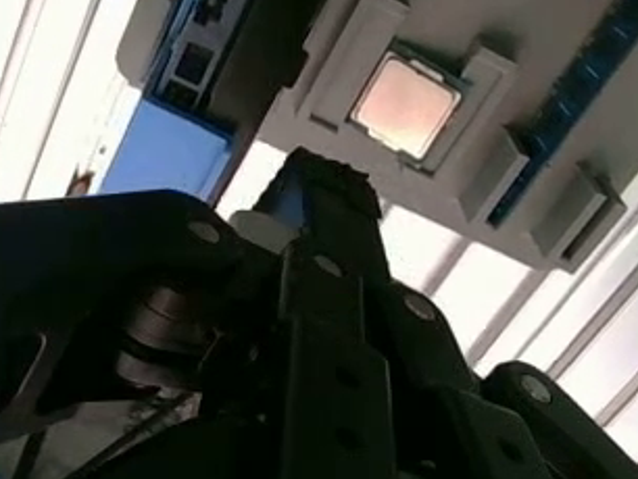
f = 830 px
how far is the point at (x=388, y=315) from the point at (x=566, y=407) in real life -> 1.1 inches
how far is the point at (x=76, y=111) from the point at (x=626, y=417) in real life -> 12.0 inches
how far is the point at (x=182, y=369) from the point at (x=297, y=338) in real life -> 0.9 inches
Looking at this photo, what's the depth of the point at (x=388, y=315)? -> 4.8 inches
